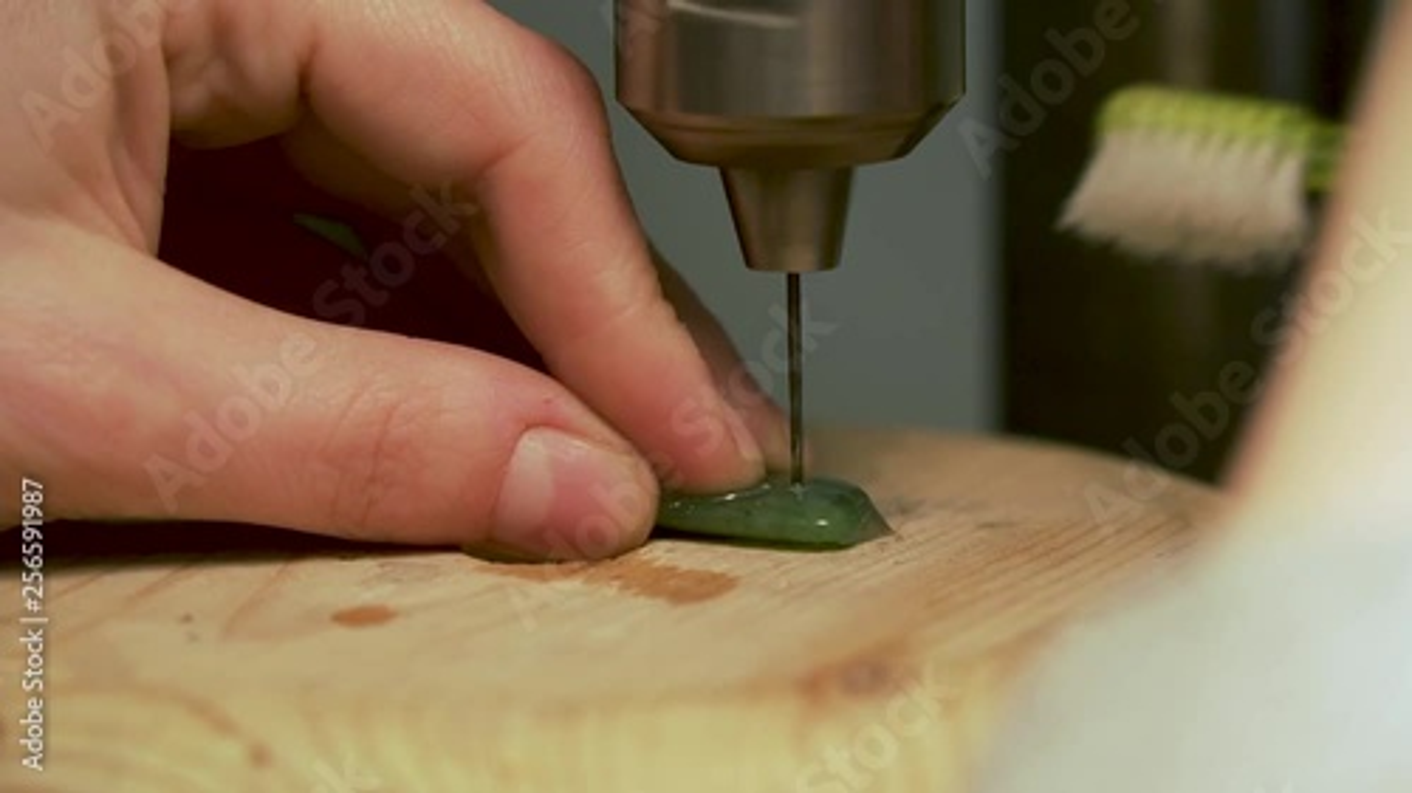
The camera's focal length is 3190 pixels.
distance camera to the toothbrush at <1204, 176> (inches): 13.7
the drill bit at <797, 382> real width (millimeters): 1
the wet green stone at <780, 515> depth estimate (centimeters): 30.3
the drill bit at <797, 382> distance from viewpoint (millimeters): 305
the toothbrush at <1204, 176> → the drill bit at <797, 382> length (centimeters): 6.7
